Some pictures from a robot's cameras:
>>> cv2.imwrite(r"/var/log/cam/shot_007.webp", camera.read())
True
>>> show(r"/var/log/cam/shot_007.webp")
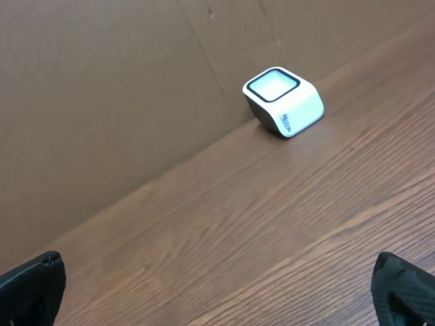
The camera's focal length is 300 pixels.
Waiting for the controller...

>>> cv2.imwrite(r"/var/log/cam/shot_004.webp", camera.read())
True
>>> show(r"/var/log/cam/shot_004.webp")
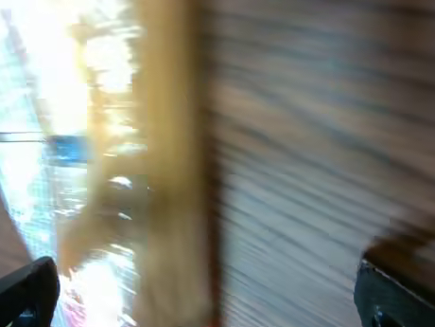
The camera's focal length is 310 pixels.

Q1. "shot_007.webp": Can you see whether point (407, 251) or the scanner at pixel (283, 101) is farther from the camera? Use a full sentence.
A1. Given point (407, 251) and the scanner at pixel (283, 101), the farther one from the lens is the scanner at pixel (283, 101).

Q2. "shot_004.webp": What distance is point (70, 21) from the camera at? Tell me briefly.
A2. The range from the camera to point (70, 21) is 8.9 cm.

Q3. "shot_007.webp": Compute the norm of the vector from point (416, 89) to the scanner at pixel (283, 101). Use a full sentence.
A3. The distance of point (416, 89) from the scanner at pixel (283, 101) is about 19.6 cm.

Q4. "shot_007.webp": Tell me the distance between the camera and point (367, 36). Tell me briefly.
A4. The depth of point (367, 36) is 65.0 cm.

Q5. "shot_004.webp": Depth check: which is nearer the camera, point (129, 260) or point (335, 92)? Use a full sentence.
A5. Checking point (129, 260) against point (335, 92), the one with less depth is point (335, 92).

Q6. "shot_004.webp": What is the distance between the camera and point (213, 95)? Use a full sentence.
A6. Relative to the camera, point (213, 95) sits at a depth of 9.8 cm.

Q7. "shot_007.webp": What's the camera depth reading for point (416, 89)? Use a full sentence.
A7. From where the picture was taken, point (416, 89) is about 44.1 cm away.

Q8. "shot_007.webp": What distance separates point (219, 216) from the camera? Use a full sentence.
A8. By my estimate, point (219, 216) is 41.8 cm from the camera.

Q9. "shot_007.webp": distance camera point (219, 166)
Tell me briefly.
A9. The distance between the lens and point (219, 166) is 54.1 cm.

